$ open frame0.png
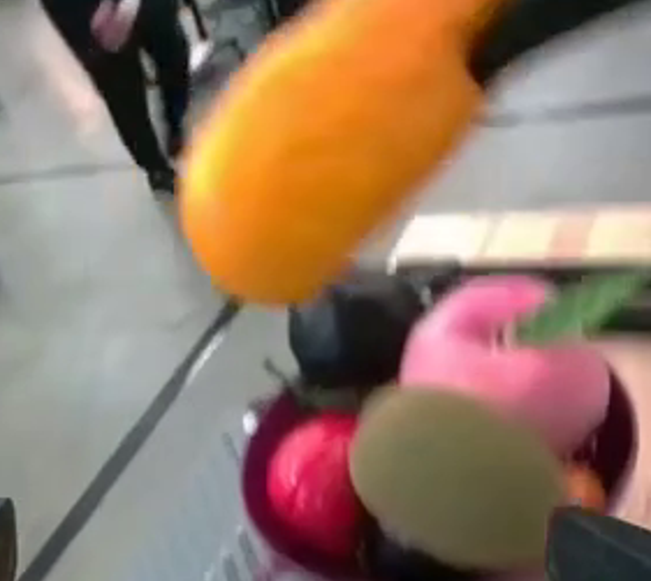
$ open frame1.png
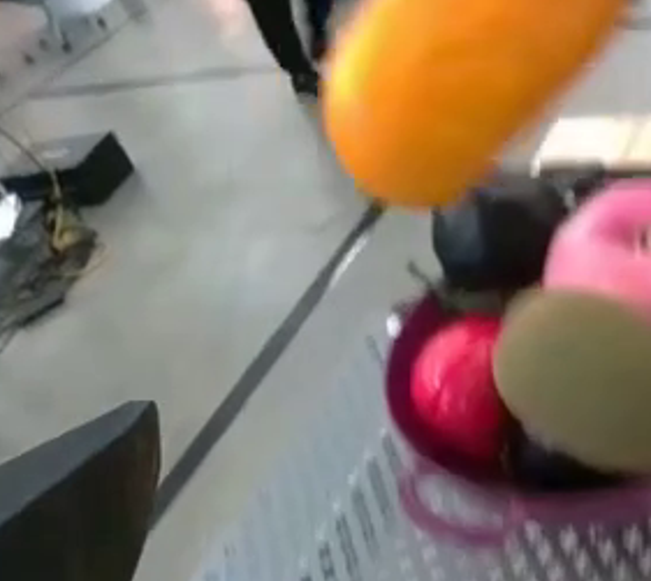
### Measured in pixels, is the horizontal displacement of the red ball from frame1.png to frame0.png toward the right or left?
left

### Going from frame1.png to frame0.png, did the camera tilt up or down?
up

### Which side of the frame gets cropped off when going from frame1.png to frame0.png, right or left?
left

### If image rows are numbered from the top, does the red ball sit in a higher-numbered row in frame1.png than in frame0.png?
no

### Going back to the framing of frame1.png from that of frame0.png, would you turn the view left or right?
left

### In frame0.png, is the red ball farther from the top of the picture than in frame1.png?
yes

